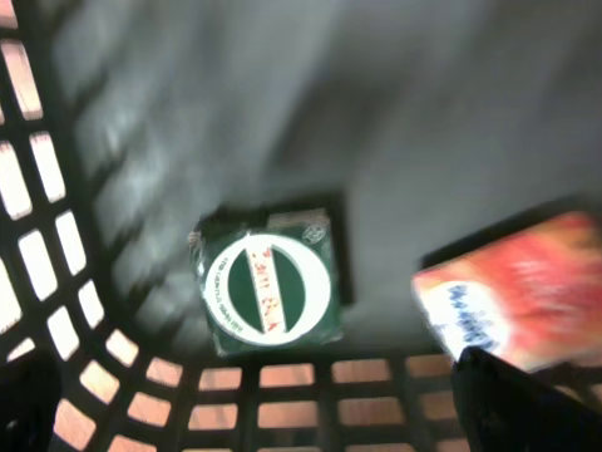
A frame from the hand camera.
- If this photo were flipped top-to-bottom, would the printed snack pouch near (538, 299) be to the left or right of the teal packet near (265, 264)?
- right
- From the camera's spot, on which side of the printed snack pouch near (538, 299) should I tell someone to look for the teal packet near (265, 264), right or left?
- left
